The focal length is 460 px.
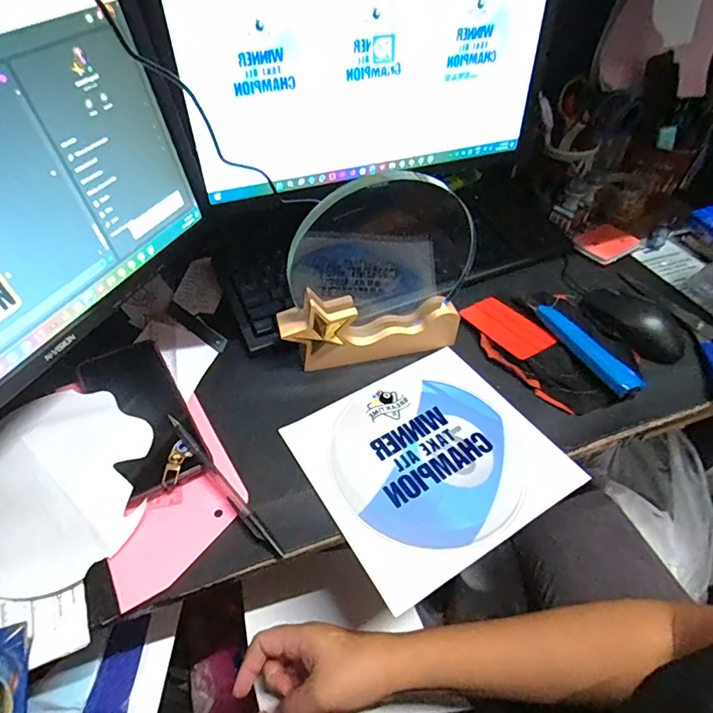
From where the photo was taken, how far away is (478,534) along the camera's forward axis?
38.6 centimetres

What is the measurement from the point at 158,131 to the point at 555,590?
0.681 metres

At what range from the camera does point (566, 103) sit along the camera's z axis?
0.647 meters

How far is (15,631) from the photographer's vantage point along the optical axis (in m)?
0.319

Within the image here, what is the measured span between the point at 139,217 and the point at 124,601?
331mm

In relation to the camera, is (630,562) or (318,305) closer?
(318,305)

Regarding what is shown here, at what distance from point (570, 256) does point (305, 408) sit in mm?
425

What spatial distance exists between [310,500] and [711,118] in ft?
2.627

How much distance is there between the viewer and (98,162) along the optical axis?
0.388 m

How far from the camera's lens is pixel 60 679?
0.399m

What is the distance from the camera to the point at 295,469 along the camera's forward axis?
415mm

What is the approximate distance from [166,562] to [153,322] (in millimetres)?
275

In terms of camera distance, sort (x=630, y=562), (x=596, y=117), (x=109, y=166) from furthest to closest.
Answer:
(x=596, y=117) > (x=630, y=562) > (x=109, y=166)

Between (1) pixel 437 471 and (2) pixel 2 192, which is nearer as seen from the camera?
(2) pixel 2 192

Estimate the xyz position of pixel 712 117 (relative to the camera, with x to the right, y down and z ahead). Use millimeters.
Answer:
(523, -351, 703)

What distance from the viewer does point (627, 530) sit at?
1.929 feet

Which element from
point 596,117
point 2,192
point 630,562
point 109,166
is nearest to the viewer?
point 2,192

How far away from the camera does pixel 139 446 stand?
398 millimetres

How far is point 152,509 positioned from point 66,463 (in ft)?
0.290

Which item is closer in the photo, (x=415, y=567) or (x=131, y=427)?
(x=415, y=567)

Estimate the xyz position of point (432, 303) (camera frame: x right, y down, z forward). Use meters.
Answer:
(0.081, -0.057, 0.501)

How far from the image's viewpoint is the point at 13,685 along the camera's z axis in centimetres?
29.8

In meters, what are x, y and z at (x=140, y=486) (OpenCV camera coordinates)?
(-0.183, 0.110, 0.381)
